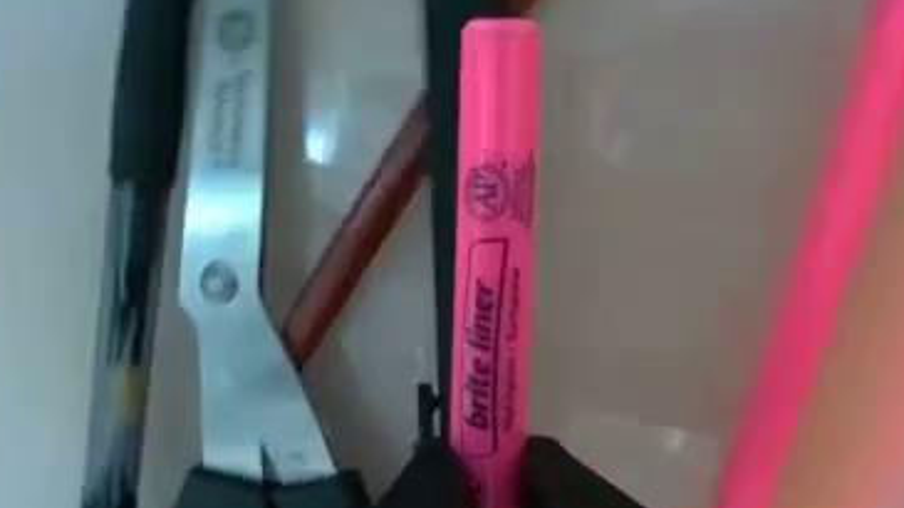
L/R of the brown pencil @ (365, 244) w.r.t. gripper: Left.
measured fingertip distance to the black pen @ (134, 172): 73 mm.
lateral gap from the fingertips to the scissors @ (229, 293): Left by 39 mm.
Image-frame vertical shift to point the jaws at the scissors @ (229, 293): Up.
Up/down to aim the gripper at the pink highlighter @ (494, 293) (camera frame): Up.
